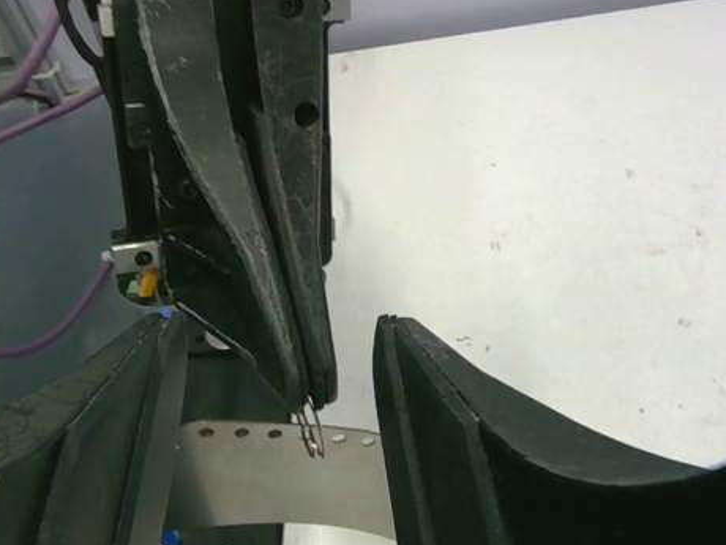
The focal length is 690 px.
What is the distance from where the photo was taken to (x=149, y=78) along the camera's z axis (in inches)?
7.70

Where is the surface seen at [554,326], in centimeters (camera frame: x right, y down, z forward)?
(11.8, 3.3, 44.4)

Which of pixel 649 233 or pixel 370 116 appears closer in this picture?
pixel 649 233

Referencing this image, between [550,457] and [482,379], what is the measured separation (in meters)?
0.032

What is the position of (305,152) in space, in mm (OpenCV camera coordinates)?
(-17, -34, 194)

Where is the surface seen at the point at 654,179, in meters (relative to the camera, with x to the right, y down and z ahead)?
(0.210, -0.068, 0.519)

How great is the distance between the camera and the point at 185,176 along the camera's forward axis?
20.9cm

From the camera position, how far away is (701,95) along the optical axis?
22.64 inches

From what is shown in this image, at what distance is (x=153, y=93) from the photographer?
197 mm

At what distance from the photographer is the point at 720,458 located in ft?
1.239

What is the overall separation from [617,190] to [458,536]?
467 millimetres

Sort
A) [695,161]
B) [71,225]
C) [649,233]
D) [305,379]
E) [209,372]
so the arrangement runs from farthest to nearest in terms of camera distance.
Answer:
[71,225] → [695,161] → [649,233] → [209,372] → [305,379]

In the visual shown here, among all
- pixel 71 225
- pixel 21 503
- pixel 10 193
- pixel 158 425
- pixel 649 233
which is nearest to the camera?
pixel 21 503

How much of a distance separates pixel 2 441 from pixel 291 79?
144 millimetres

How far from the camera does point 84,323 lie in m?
0.500

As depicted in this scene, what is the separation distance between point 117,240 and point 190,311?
38 mm

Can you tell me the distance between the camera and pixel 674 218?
1.613ft

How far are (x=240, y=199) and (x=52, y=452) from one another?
0.384 feet

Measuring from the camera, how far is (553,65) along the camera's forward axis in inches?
24.92

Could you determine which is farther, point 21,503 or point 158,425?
point 158,425

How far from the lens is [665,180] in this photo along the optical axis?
1.692ft

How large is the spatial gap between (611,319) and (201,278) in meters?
0.306

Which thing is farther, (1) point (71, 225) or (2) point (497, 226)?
(1) point (71, 225)
